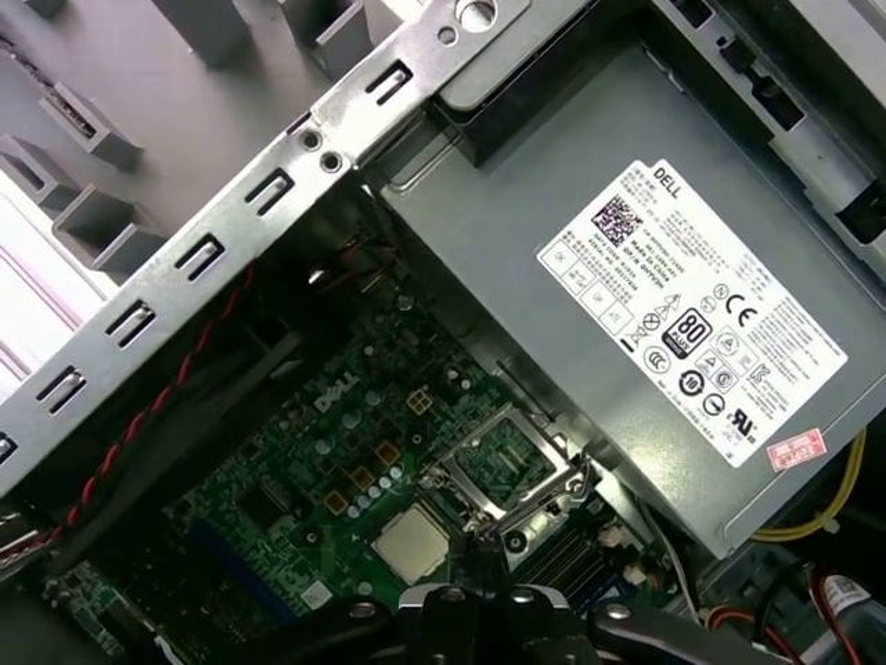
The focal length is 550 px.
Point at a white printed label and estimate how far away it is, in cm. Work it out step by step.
Position in the image: (647, 259)
Edge pixels: (592, 201), (793, 414)
Apparent size = sqrt((793 - 592)^2 + (414 - 201)^2) = 293 px
Actual size: about 7.8 cm
Distance from the camera = focal length * actual size / apparent size = 550 * 7.8 / 293 = 14.6 cm
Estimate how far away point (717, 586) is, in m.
0.293
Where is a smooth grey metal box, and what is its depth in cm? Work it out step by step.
Position in the image: (487, 218)
Edge pixels: (535, 124), (823, 465)
Apparent size = sqrt((823 - 535)^2 + (465 - 124)^2) = 446 px
Actual size: about 11.8 cm
Distance from the camera = focal length * actual size / apparent size = 550 * 11.8 / 446 = 14.6 cm
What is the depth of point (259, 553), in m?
0.283
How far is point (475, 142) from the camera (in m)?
0.134
